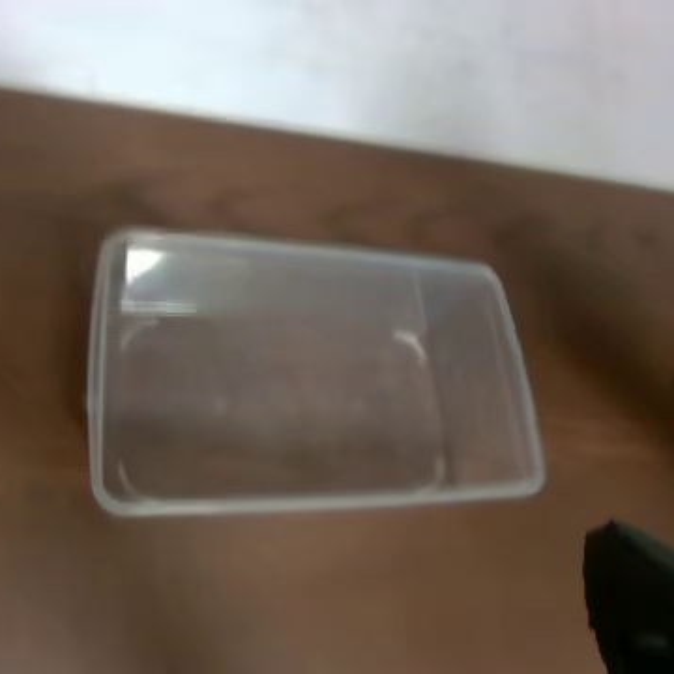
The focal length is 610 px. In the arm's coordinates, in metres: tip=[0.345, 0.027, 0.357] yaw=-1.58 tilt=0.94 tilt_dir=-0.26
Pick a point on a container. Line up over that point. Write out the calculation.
Container: at (309, 380)
Where the gripper would land: (112, 608)
Offset right in the image ~ 0.141 m
Offset up in the image ~ 0.184 m
Image right, in the arm's axes = (cos(yaw), sin(yaw)) = (cos(-1.58), sin(-1.58)) = (-0.009, -1.000)
Image up, in the arm's axes = (-sin(yaw), cos(yaw)) = (1.000, -0.009)
Move = offset right * image right + offset up * image up = 0.141 * (-0.009, -1.000) + 0.184 * (1.000, -0.009) = (0.183, -0.143) m
Target = tip + move = (0.345, 0.027) + (0.183, -0.143) = (0.528, -0.116) m
Distance to move = sqrt(0.183**2 + (-0.143)**2) = 0.232 m
Lined up before the move (within 0.02 m)? 0.232 >= 0.02, so no
